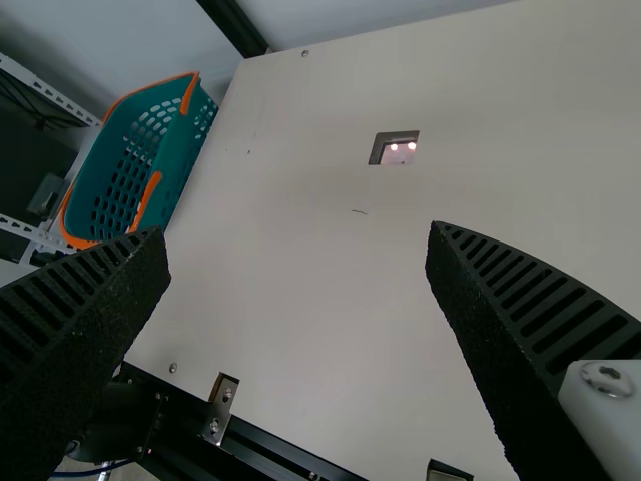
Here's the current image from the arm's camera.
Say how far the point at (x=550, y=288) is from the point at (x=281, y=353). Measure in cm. Roughly 43.5 cm in a straight line.
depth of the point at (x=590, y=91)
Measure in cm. 41.7 cm or so.
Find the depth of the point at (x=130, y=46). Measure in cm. Its depth is about 96.7 cm.
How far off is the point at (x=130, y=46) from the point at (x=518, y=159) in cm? Looks like 95.9 cm.
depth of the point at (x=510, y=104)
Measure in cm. Estimated at 45.8 cm.
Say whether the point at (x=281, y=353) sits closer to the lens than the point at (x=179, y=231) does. yes
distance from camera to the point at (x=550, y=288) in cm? Its depth is about 8.0 cm.
